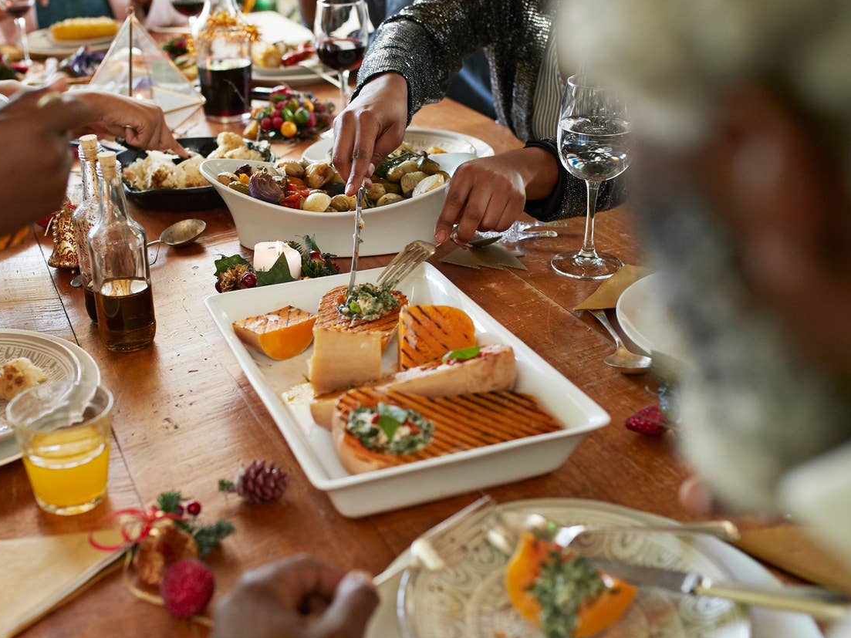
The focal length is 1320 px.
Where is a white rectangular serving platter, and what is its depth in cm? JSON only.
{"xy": [419, 472], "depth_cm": 97.2}
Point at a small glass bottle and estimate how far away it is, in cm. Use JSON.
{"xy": [120, 268], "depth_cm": 125.6}
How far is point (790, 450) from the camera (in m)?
0.69
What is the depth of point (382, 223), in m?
1.42
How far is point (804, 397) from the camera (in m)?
0.67
